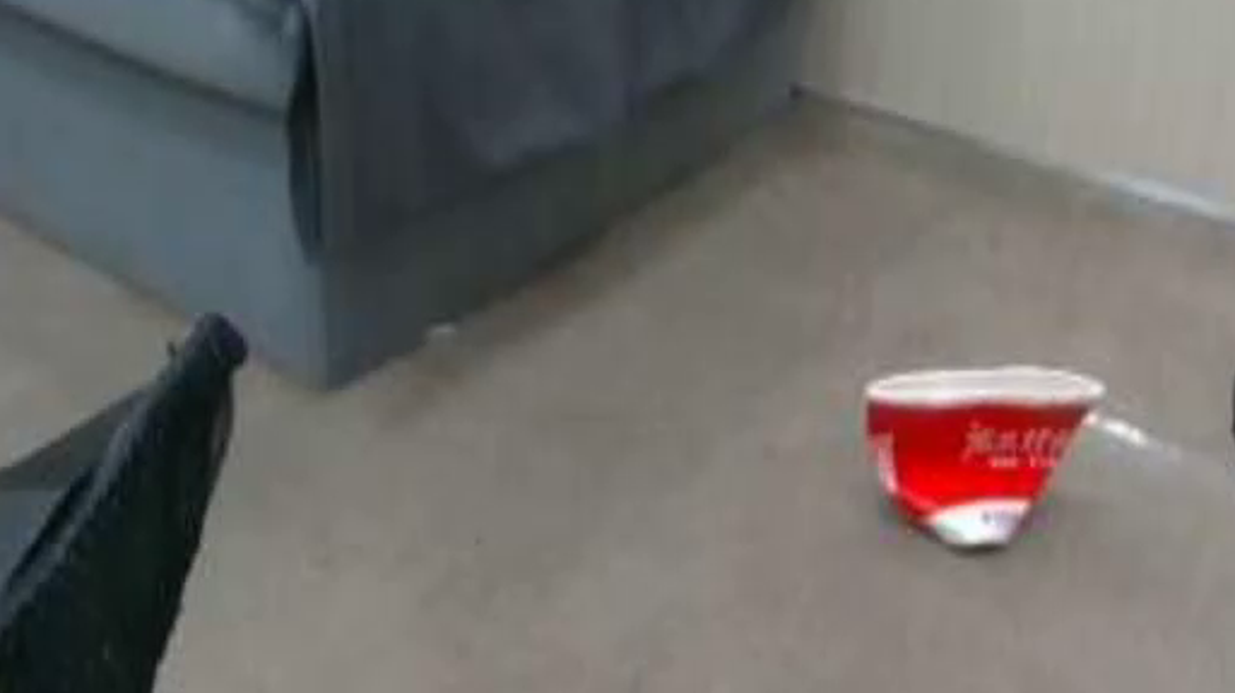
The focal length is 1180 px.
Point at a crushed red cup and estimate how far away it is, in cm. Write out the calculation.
Location: (973, 441)
Edges: (875, 457), (1062, 457)
Apparent size = 1062 − 875 = 187 px
Real size ≈ 12.6 cm
Distance from the camera = focal length × real size ÷ apparent size = 1180 × 12.6 ÷ 187 = 79.5 cm
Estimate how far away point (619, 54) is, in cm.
99.9
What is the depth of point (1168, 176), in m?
1.235
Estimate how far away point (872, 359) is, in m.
0.979
